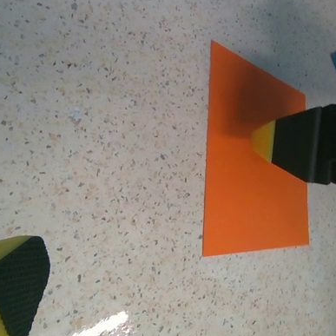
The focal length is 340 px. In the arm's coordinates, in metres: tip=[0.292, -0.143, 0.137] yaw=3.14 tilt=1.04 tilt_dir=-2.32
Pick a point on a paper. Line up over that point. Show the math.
Paper: at (252, 208)
Where the gripper would land: (24, 229)
Gap right in the picture ≈ 0.211 m
Gap up in the picture ≈ 0.008 m
Picture right, in the arm's axes = (cos(yaw), sin(yaw)) = (cos(3.14), sin(3.14)) = (-1.000, 0.002)
Picture up, in the arm's axes = (-sin(yaw), cos(yaw)) = (-0.002, -1.000)
Move = gap right · picture right + gap up · picture up = 0.211 · (-1.000, 0.002) + 0.008 · (-0.002, -1.000) = (-0.211, -0.008) m
New position = tip + move = (0.292, -0.143) + (-0.211, -0.008) = (0.081, -0.151) m
Distance to move = √((-0.211)² + (-0.008)²) = 0.211 m
Lined up already (within 0.02 m)? 0.211 ≥ 0.02, so no
